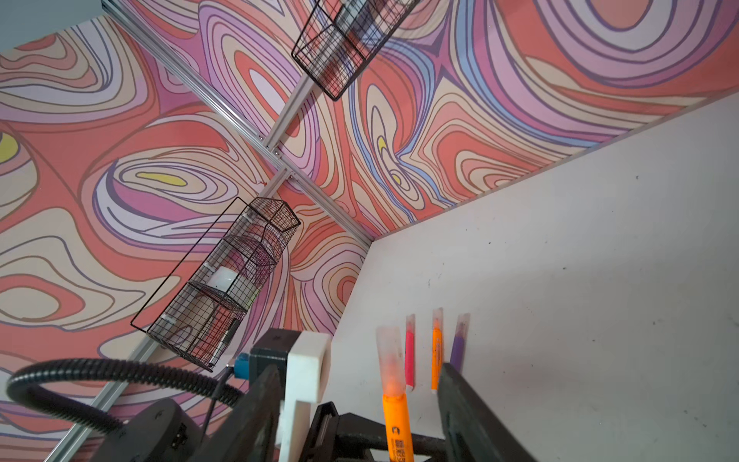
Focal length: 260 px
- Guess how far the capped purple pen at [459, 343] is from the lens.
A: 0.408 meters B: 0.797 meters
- A
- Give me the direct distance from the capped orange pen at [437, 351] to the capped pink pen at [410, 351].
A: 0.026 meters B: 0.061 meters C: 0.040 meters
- B
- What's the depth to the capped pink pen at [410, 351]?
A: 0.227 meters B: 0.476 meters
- B
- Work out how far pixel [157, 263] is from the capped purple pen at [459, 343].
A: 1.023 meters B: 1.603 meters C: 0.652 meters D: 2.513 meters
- C
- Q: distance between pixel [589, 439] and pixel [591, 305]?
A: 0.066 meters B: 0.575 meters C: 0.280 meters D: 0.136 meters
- D
